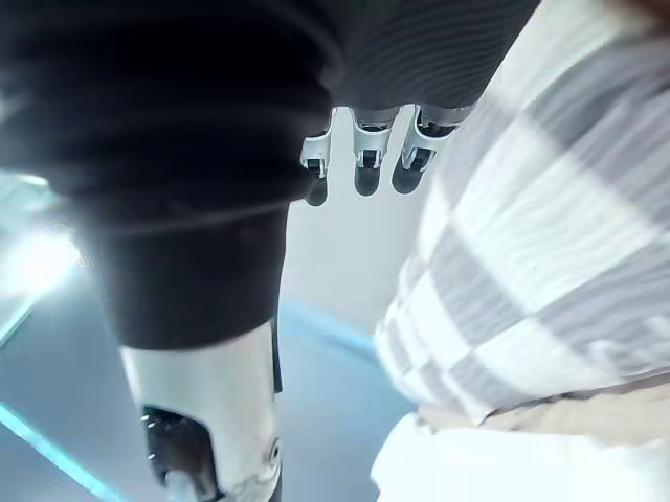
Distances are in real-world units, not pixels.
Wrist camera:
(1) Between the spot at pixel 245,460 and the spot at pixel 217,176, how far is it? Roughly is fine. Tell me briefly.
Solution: My estimate is 6 centimeters.
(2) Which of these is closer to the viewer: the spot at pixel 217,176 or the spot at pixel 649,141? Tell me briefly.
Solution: Pretty sure it's the spot at pixel 217,176.
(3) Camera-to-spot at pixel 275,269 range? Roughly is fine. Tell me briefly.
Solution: Approximately 6 centimeters.
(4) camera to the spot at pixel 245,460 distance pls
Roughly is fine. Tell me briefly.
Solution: Maybe 7 centimeters.
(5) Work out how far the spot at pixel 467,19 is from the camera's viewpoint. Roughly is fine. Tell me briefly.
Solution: That's 7 centimeters.
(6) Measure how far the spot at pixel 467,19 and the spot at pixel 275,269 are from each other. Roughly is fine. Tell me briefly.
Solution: About 7 centimeters apart.
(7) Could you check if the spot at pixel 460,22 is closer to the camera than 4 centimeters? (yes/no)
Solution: no
